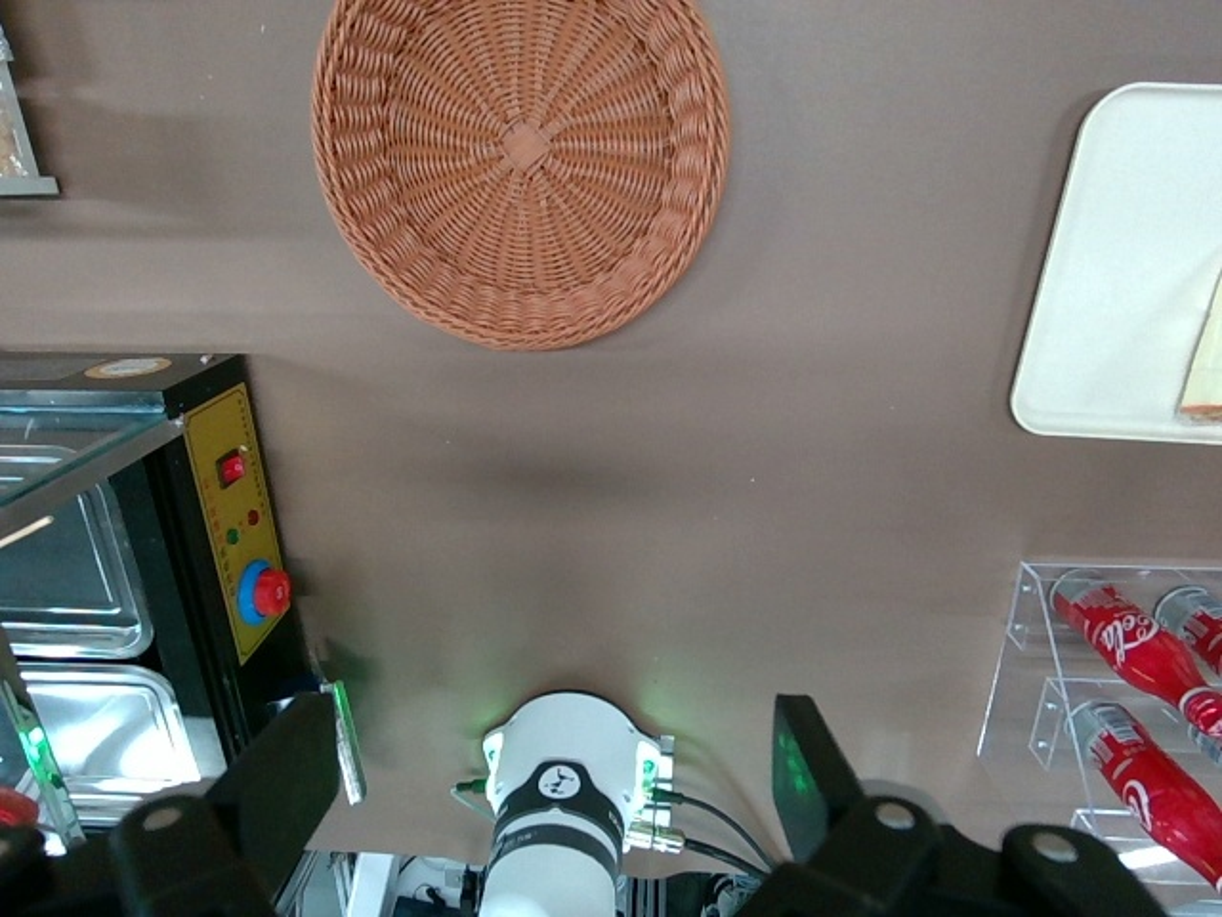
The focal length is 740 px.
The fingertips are 484 millimeters off the table.
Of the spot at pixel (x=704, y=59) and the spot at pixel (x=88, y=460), the spot at pixel (x=88, y=460) is higher.
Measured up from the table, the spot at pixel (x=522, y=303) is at 22 millimeters.
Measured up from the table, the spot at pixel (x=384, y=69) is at 16 millimeters.
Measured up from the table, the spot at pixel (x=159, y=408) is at 124 millimeters.
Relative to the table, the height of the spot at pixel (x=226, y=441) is 64 millimeters.
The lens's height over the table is 613 millimeters.
